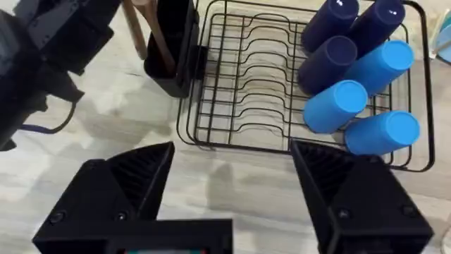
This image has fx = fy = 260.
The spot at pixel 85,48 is 277 millimeters above the table.
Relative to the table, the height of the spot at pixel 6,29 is 298 millimeters.
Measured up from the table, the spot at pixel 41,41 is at 293 millimeters.
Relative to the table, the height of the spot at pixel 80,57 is 274 millimeters.
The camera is 487 millimeters above the table.
